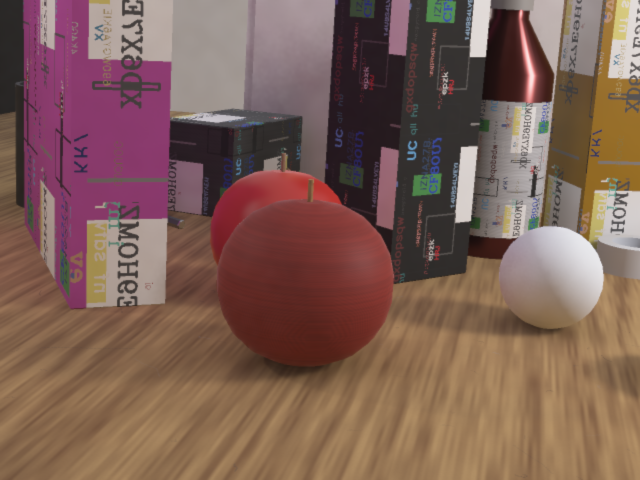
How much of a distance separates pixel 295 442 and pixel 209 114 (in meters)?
0.494

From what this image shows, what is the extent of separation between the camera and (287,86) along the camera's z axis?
90.7cm

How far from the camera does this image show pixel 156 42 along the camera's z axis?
1.788 feet

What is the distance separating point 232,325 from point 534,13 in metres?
0.499

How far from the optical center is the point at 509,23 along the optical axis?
2.337 feet

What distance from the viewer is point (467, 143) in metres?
0.661

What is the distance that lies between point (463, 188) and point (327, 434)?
0.284 m

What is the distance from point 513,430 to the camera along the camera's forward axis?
17.14 inches

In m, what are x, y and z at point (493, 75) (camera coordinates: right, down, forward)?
(0.114, -0.108, 0.704)

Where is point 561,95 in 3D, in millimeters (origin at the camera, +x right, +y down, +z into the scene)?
(175, -105, 772)

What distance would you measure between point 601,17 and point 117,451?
0.470 m

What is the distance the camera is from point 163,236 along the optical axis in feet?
1.870

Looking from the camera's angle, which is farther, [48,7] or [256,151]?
[256,151]

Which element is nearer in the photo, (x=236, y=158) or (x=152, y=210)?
(x=152, y=210)

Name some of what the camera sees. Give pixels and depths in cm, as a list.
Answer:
- ball (551, 277): 54.8 cm
- box (226, 153): 79.4 cm

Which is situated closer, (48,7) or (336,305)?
(336,305)

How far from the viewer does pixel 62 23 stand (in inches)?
21.90

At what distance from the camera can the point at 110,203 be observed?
55.5cm
